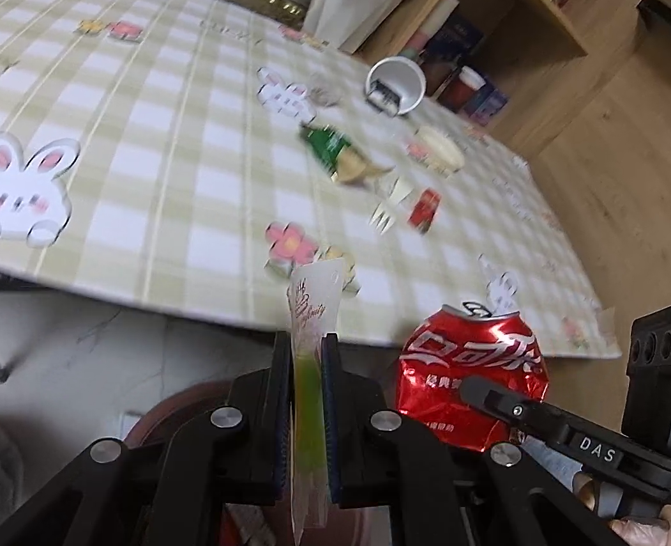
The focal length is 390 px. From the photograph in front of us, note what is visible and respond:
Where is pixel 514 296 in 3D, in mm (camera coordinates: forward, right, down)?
(461, 227, 32)

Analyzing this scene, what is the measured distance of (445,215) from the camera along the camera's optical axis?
1.534 ft

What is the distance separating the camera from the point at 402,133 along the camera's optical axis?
542mm

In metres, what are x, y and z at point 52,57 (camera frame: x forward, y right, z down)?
(0.250, -0.257, -0.194)

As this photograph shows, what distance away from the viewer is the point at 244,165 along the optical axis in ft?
1.023

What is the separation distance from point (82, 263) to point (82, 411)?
1.647 ft

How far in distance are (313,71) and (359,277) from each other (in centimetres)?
35.0

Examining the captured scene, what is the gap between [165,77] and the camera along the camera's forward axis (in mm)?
322

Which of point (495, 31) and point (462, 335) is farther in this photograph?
point (495, 31)

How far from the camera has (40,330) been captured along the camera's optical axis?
0.550 meters

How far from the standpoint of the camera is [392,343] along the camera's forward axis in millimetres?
296

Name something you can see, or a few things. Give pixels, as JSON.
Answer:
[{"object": "candle packet", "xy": [311, 328]}]

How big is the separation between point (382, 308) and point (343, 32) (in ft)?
1.968

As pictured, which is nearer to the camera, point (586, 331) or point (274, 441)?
point (274, 441)

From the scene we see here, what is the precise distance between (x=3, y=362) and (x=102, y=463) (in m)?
0.672

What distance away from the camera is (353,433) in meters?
0.085

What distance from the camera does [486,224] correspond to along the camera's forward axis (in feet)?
1.749
